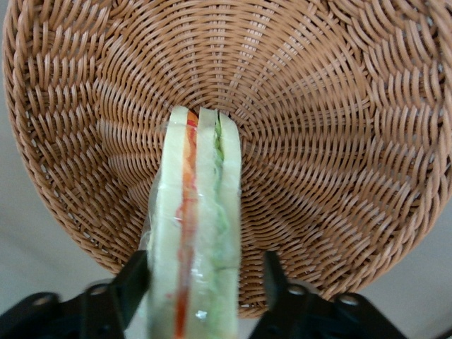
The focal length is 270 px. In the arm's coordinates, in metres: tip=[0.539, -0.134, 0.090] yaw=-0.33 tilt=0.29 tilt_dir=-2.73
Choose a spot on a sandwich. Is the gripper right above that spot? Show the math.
Sandwich: at (202, 212)
Spot straight below the gripper: (207, 260)
Offset right in the picture: about -0.004 m
Offset up in the picture: about 0.028 m
Picture right, in the arm's axes = (cos(yaw), sin(yaw)) = (cos(-0.33), sin(-0.33)) = (0.946, -0.324)
Picture up, in the arm's axes = (-sin(yaw), cos(yaw)) = (0.324, 0.946)
Move = offset right * picture right + offset up * picture up = -0.004 * (0.946, -0.324) + 0.028 * (0.324, 0.946) = (0.005, 0.028) m
New position = tip + move = (0.539, -0.134) + (0.005, 0.028) = (0.544, -0.106) m
Length of the move = sqrt(0.005^2 + 0.028^2) = 0.028 m
Lined up (within 0.02 m)? 0.028 >= 0.02, so no
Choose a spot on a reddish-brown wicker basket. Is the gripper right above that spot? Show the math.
Reddish-brown wicker basket: at (339, 140)
Spot straight below the gripper: (207, 260)
Offset right in the picture: about 0.078 m
Offset up in the picture: about 0.059 m
Picture right, in the arm's axes = (cos(yaw), sin(yaw)) = (cos(-0.33), sin(-0.33)) = (0.946, -0.324)
Picture up, in the arm's axes = (-sin(yaw), cos(yaw)) = (0.324, 0.946)
Move = offset right * picture right + offset up * picture up = 0.078 * (0.946, -0.324) + 0.059 * (0.324, 0.946) = (0.093, 0.031) m
New position = tip + move = (0.539, -0.134) + (0.093, 0.031) = (0.632, -0.103) m
Length of the move = sqrt(0.093^2 + 0.031^2) = 0.098 m
Lined up (within 0.02 m)? 0.098 >= 0.02, so no
